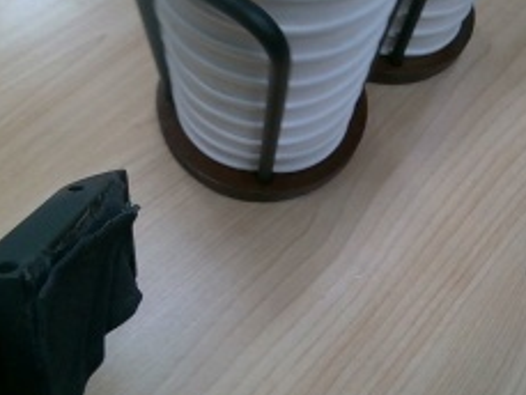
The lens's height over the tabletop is 22.0 cm.
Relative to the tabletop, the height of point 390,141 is 0.0 cm.
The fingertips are 11.7 cm off the tabletop.
